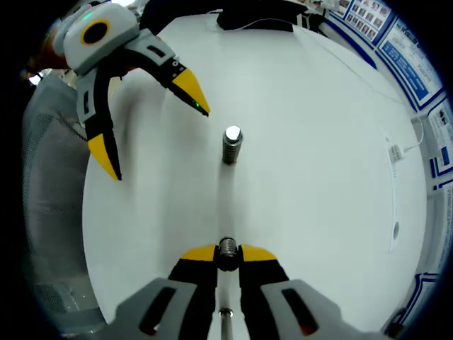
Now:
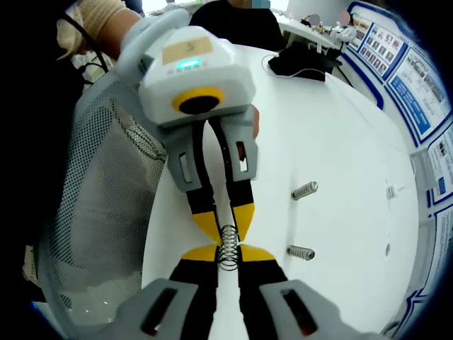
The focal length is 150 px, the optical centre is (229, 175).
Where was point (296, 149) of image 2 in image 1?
[236, 98]
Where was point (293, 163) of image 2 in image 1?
[229, 115]
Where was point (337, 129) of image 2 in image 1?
[309, 73]
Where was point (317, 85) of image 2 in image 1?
[282, 36]
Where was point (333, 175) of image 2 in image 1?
[302, 127]
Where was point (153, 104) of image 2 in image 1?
moved
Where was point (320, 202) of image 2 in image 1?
[278, 167]
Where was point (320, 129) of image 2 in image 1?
[280, 73]
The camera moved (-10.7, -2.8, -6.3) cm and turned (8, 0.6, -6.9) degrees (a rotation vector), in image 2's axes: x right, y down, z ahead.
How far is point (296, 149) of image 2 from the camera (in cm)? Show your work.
In image 1: (236, 98)
Lens distortion: too large to triangulate
Depth by eye ≈ 25.8 cm
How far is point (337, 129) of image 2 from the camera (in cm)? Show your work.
In image 1: (309, 73)
Lens distortion: too large to triangulate
Depth by eye ≈ 29.8 cm
